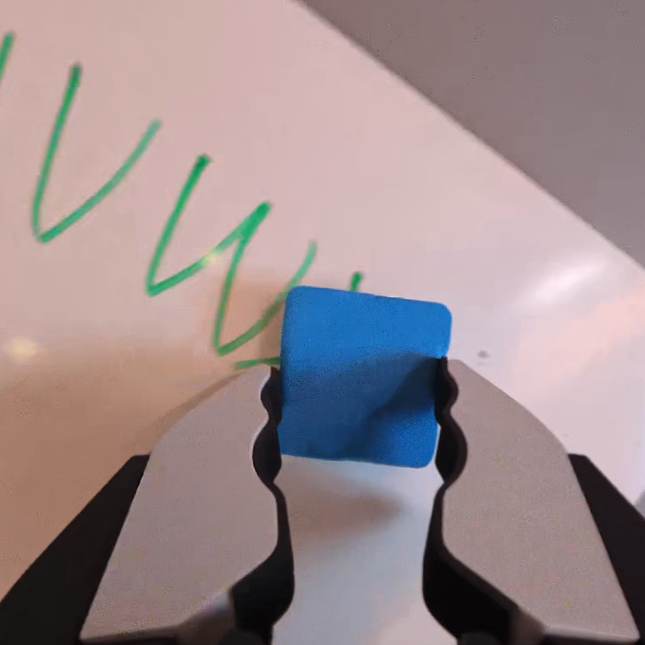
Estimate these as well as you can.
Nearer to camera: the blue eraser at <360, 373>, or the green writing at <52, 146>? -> the blue eraser
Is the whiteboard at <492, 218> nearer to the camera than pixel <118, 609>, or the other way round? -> pixel <118, 609>
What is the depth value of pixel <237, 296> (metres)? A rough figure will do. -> approximately 0.16 m
